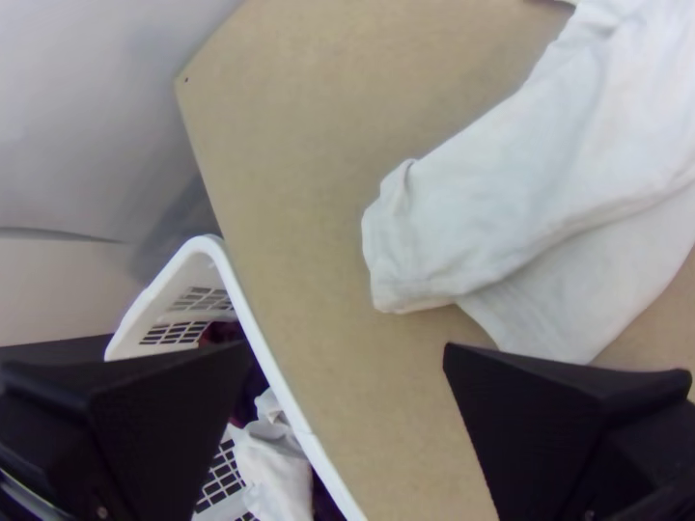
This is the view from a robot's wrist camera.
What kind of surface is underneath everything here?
A plain tan tabletop or board

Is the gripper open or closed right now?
The gripper is open.

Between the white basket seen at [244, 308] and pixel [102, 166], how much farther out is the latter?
140 millimeters

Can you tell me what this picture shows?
Two dark gripper fingers hover over a tan surface with a pale piece of fabric on it, next to a white plastic basket holding more fabric.

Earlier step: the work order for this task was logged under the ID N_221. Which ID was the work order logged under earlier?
The work order was logged under N_221.

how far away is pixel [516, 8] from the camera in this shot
174 millimeters

